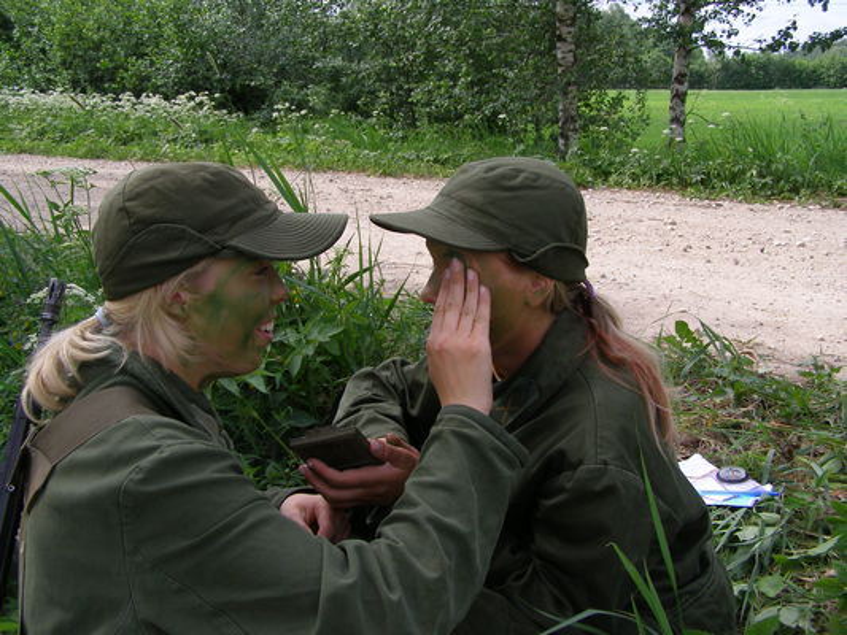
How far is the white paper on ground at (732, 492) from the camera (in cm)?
338.5
